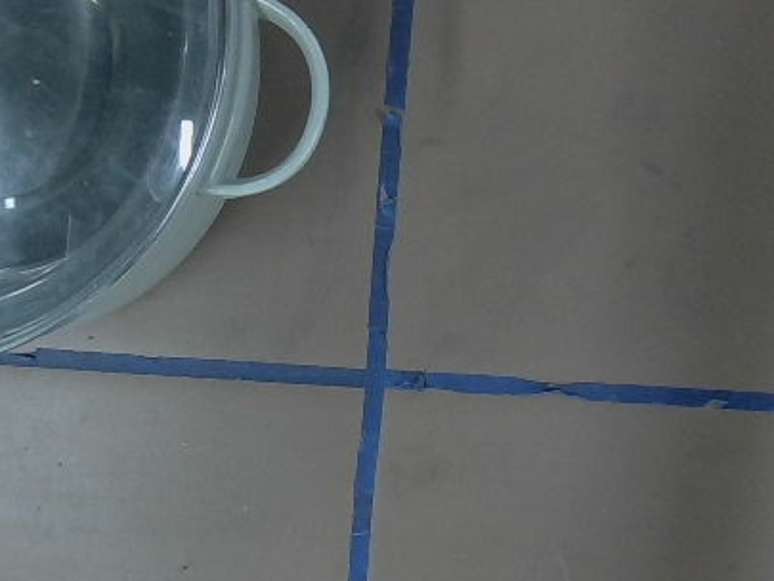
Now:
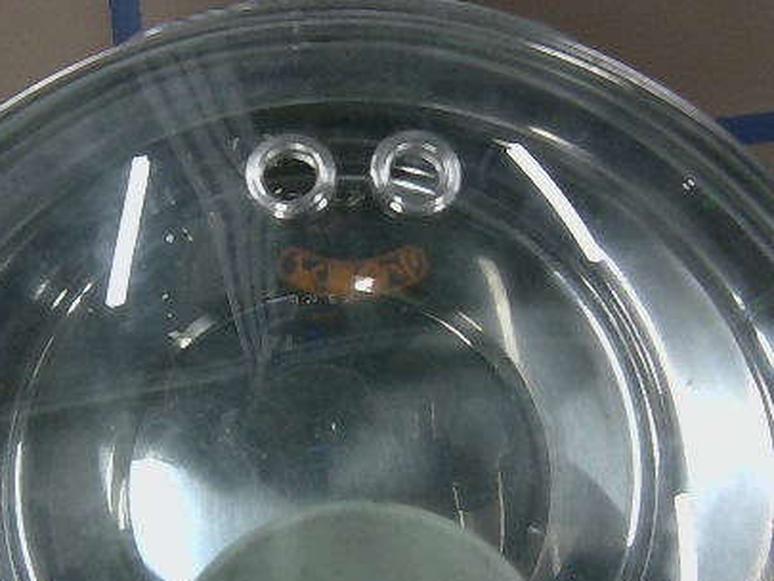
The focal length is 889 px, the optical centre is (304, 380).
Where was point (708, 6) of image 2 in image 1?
out of view
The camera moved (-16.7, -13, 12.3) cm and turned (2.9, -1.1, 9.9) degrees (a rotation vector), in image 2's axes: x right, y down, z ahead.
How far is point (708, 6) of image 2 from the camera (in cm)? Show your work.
Match in image 1: out of view, so can't triangulate
Estimated depth ≈ 29.5 cm
